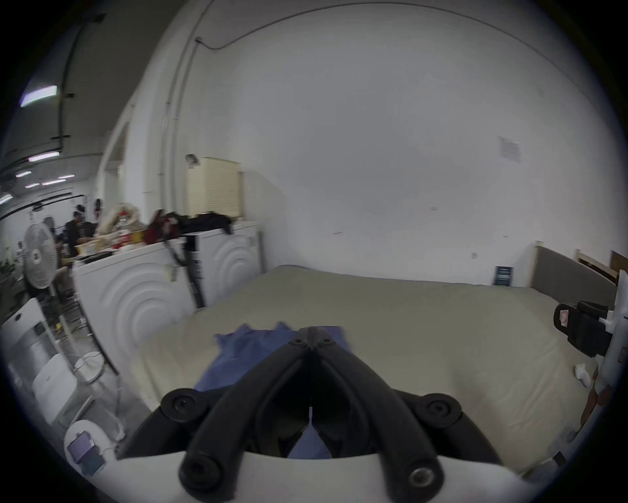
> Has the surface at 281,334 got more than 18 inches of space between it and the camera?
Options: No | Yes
Yes
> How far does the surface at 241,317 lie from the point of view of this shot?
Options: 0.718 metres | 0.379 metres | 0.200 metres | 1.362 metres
0.718 metres
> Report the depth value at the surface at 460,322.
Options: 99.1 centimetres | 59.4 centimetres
59.4 centimetres
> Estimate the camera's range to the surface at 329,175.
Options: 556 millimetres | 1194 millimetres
1194 millimetres
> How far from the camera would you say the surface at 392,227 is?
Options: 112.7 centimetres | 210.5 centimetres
112.7 centimetres
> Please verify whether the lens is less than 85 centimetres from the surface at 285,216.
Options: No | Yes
No
